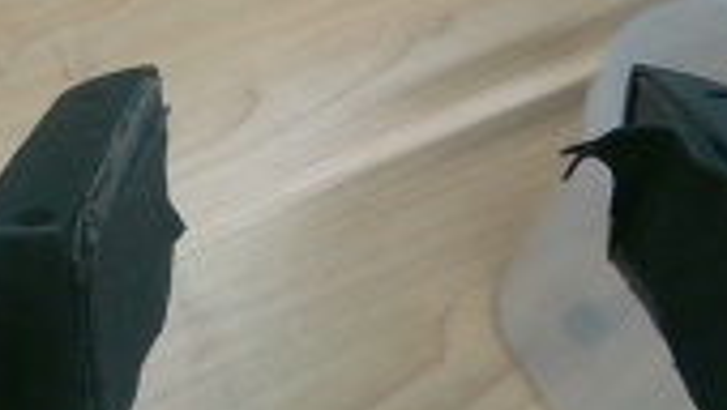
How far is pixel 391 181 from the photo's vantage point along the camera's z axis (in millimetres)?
302

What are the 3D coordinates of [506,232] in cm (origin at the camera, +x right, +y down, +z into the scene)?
(4.5, 0.9, 29.9)

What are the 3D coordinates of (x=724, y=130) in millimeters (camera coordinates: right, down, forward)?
(36, -8, 95)

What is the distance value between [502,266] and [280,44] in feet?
0.360

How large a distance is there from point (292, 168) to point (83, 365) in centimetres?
22.1

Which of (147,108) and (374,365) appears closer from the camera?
(147,108)

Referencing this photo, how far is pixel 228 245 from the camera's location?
280mm

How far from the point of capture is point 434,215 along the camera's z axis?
298 millimetres

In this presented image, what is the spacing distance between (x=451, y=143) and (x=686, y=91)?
0.209m

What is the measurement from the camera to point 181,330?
0.866 ft

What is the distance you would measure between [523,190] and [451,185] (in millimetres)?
25

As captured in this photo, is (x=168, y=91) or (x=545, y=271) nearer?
(x=545, y=271)

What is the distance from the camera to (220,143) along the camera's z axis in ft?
0.980

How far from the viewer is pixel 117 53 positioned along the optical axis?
0.311 m

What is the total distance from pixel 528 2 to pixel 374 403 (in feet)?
0.570

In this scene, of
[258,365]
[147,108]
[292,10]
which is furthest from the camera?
[292,10]

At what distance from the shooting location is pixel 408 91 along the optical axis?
32.3 cm

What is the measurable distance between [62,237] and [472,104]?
0.850ft

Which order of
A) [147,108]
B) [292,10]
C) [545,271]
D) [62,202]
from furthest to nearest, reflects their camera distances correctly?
[292,10] > [545,271] > [147,108] > [62,202]

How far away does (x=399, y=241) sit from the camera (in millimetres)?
291

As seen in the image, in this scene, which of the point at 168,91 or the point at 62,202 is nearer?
the point at 62,202

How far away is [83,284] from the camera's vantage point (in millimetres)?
78

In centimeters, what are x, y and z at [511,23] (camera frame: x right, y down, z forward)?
(5.5, -6.8, 34.8)
